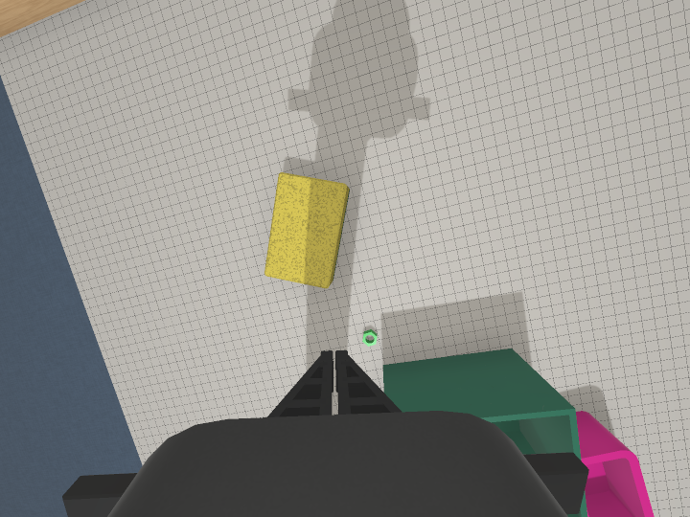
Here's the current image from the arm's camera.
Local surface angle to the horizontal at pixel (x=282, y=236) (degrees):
0
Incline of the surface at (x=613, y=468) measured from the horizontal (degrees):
90
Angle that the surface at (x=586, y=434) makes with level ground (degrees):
90
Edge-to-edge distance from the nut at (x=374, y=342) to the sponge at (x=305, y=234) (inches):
2.8
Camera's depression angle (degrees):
80
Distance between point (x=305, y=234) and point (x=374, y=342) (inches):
5.9
